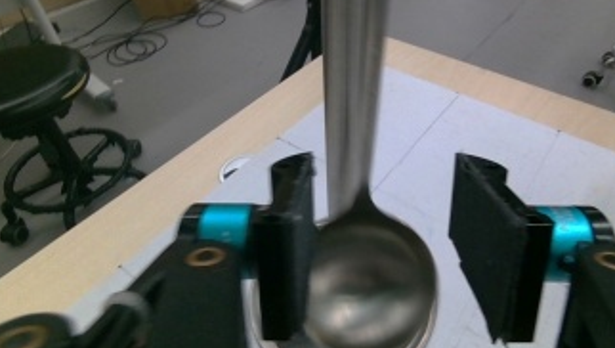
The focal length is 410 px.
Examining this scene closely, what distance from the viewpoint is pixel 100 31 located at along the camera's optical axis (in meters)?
2.027

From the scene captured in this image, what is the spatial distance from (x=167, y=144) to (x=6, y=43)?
103.4 cm

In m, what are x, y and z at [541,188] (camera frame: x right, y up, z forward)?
(0.232, -0.014, 0.391)

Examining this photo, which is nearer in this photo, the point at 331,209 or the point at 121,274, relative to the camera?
the point at 331,209

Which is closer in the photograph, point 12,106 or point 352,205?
point 352,205

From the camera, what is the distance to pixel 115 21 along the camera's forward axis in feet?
6.834

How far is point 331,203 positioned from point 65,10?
96.84 inches

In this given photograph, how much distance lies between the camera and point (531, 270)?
71 millimetres

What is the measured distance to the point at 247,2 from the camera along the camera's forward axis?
2.107m

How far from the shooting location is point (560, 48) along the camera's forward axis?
69.10 inches

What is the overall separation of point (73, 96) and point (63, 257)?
690 mm

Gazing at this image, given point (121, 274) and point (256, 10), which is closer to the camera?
point (121, 274)

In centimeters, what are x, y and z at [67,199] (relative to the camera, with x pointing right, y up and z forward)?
(-62.5, -6.7, 113.7)

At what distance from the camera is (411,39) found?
73.71 inches

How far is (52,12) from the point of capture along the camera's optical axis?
2.170 metres

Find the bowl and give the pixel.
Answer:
[369,274]

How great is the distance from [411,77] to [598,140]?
0.778 ft

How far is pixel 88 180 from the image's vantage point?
1195 millimetres
